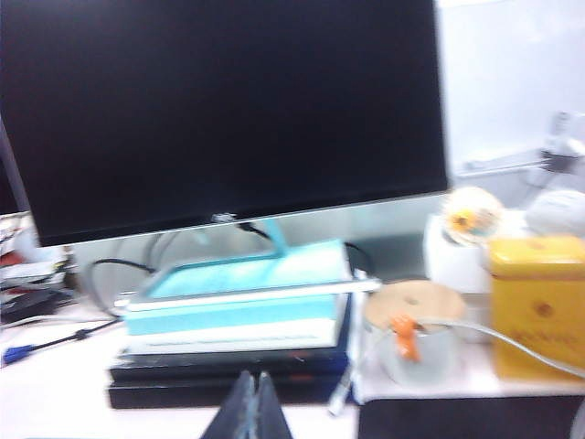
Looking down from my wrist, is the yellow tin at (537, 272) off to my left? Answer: no
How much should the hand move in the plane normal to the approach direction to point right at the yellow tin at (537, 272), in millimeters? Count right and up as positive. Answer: (221, -158)
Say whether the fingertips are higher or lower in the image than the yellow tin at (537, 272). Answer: lower
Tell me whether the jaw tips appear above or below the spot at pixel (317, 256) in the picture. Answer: below
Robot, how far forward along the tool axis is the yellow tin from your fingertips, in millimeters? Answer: 240
